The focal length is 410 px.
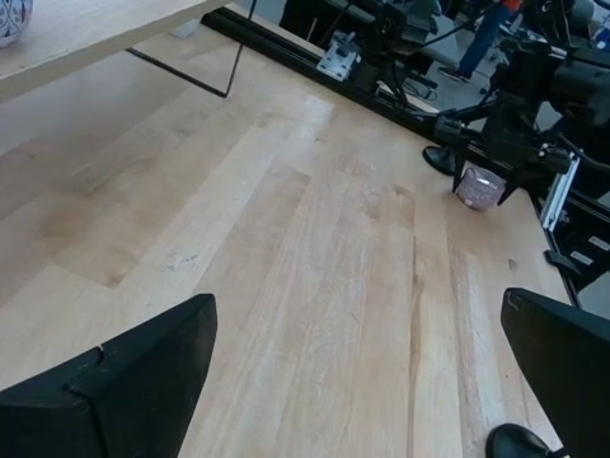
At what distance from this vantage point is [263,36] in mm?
729

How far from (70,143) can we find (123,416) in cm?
37.7

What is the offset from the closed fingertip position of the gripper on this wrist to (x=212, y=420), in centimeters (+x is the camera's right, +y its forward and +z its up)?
(-7.1, 14.5, -9.8)

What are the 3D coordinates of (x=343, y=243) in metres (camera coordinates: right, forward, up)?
(0.040, 0.426, -0.015)

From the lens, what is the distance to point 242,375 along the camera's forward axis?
0.927ft

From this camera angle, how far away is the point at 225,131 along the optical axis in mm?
490

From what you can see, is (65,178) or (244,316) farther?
(65,178)

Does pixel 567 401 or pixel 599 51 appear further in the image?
pixel 599 51

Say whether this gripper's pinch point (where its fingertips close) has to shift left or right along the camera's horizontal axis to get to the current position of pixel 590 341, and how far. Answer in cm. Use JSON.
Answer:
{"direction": "right", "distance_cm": 4.0}

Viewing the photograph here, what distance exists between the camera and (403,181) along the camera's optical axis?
1.880 ft

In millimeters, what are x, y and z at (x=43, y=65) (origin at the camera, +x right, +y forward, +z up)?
(-122, 195, 76)

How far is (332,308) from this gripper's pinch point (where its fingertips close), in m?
0.254

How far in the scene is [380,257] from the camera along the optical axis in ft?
1.420

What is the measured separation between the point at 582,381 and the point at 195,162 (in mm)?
400

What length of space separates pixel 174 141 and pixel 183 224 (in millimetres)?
122

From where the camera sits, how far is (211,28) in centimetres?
70.0

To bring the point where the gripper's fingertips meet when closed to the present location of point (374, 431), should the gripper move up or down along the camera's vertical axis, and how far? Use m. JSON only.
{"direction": "down", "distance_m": 0.124}

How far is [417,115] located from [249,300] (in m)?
0.513

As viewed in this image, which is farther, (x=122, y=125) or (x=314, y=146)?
(x=314, y=146)

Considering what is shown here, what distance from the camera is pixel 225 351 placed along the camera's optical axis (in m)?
0.290

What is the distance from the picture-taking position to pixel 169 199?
0.377 meters

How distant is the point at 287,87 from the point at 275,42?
0.464ft

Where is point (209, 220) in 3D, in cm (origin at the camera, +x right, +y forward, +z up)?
(-8.7, 37.6, 0.7)

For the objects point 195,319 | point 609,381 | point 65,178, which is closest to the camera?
point 609,381

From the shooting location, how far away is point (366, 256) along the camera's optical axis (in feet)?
1.398

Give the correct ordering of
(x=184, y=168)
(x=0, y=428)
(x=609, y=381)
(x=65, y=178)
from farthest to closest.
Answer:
(x=184, y=168) > (x=65, y=178) > (x=609, y=381) > (x=0, y=428)

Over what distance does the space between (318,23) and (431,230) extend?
27.71 inches
